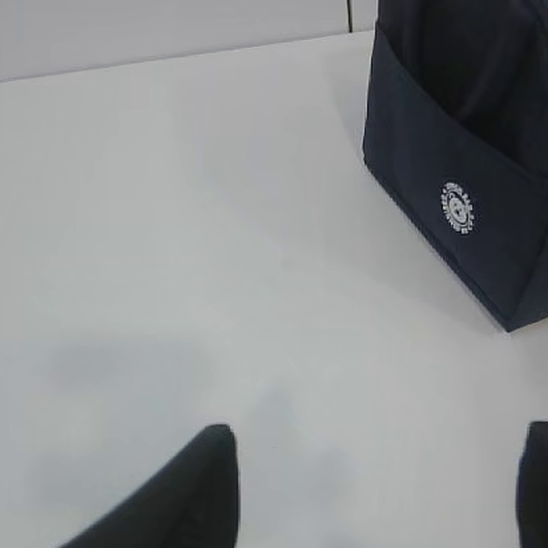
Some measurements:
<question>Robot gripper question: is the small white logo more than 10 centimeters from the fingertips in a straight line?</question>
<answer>yes</answer>
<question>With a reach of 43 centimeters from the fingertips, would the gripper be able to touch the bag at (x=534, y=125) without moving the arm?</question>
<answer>yes</answer>
